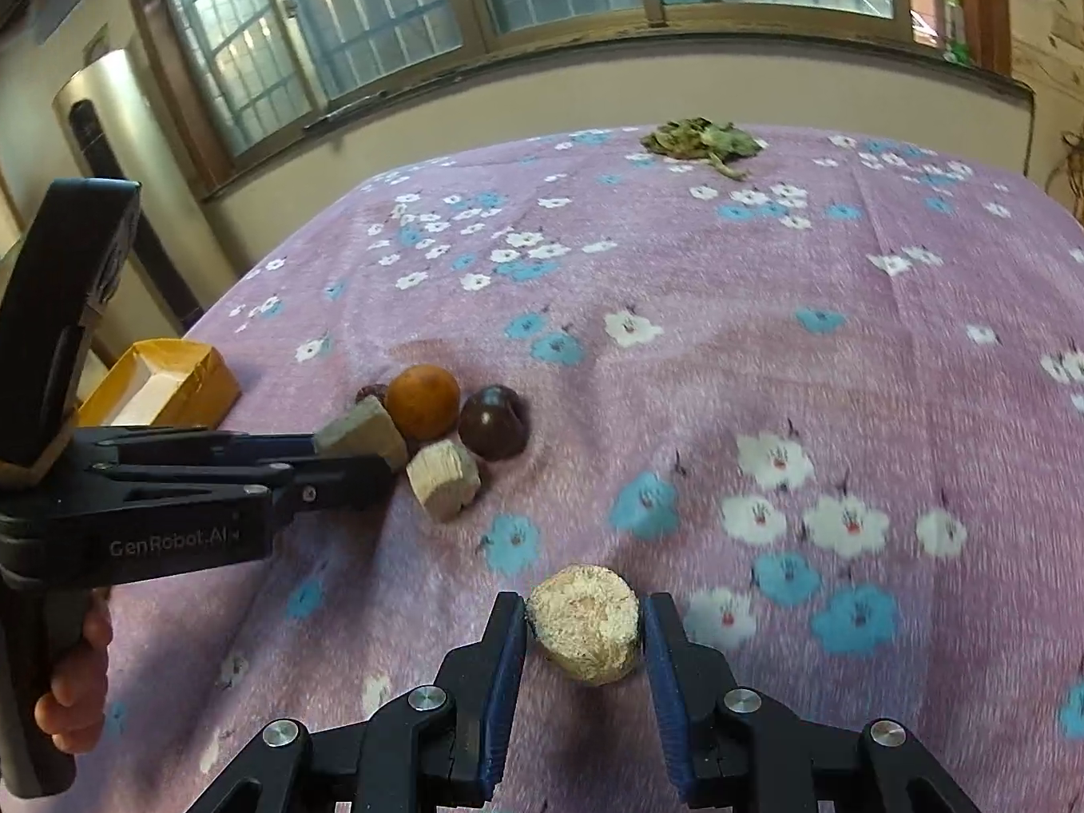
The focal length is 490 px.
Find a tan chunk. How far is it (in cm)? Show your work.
Pixel: (584, 615)
Opposite edges: (559, 572), (621, 676)
Span in pixels = √((621 - 559)² + (676 - 572)²) = 121 px
Actual span ≈ 3.1 cm
Distance from the camera = focal length · actual span / span in pixels = 490 · 3.1 / 121 = 12.6 cm
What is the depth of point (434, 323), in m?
0.26
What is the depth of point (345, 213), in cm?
46.3
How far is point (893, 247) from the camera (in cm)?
22.7
